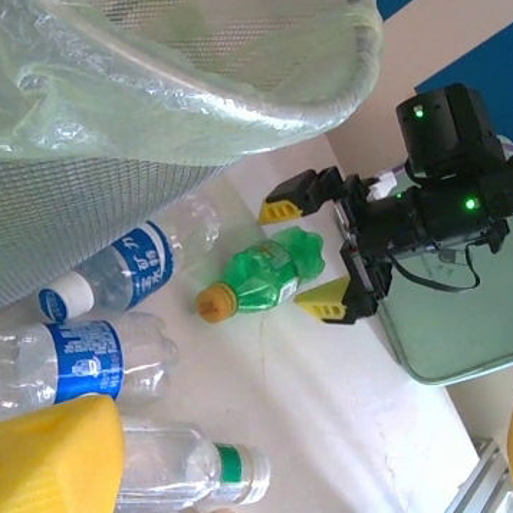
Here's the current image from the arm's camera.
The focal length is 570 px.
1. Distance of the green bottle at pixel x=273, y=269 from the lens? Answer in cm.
50.0
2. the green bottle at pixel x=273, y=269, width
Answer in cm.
5.6
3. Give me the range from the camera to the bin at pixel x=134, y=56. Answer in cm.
13.5
